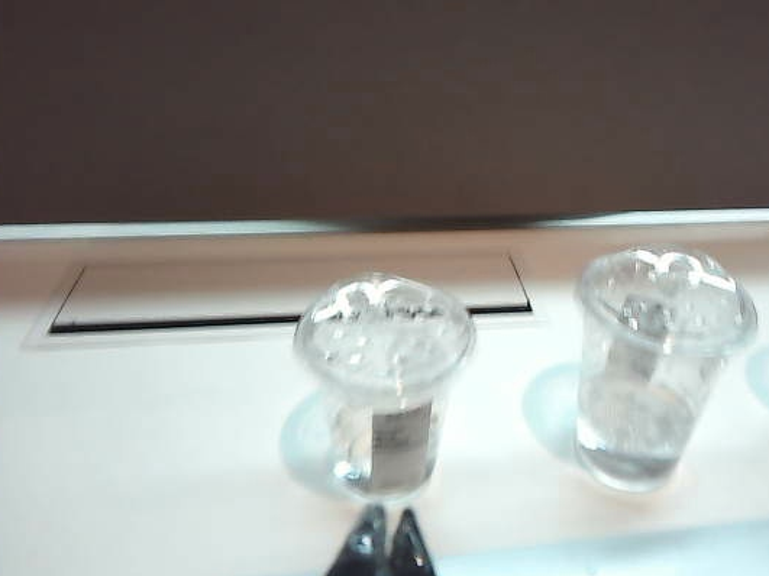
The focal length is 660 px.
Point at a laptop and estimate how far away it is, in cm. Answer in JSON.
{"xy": [559, 575], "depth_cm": 33.3}
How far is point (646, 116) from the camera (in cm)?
61.9
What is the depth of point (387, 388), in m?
0.322
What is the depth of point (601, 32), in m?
0.564
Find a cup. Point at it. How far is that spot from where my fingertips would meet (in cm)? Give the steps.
Where the fingertips would meet: pixel (391, 531), depth ≈ 9.5 cm
Cup: pixel (387, 382), depth ≈ 32.4 cm
Forward = object depth − fingertip depth = 32.4 − 9.5 = 22.9 cm
Right of the fingertips ≈ -2.4 cm
Down from the fingertips ≈ 1.9 cm
Total distance = √(forward² + right² + down²) = √(22.9² + (-2.4)² + 1.9²) = 23.1 cm
